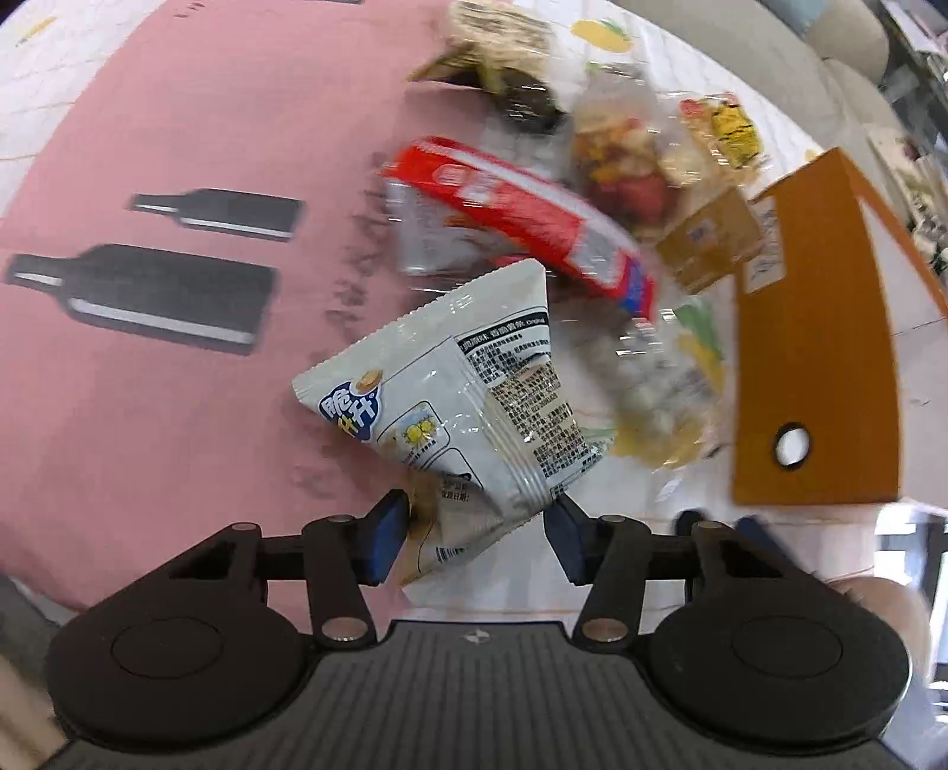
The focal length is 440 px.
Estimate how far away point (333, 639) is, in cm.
5.8
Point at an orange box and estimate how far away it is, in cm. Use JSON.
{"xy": [818, 356], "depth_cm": 18.4}
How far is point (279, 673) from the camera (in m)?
0.048
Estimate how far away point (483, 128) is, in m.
0.222
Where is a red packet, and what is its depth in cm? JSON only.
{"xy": [522, 220], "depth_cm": 17.6}
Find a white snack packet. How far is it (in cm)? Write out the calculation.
Pixel: (457, 409)
Edge pixels: (409, 313), (528, 520)
Apparent size = √((528 − 409)² + (520 − 313)²) = 239 px
Real size ≈ 7.3 cm
Depth = focal length × real size ÷ apparent size = 440 × 7.3 ÷ 239 = 13.4 cm
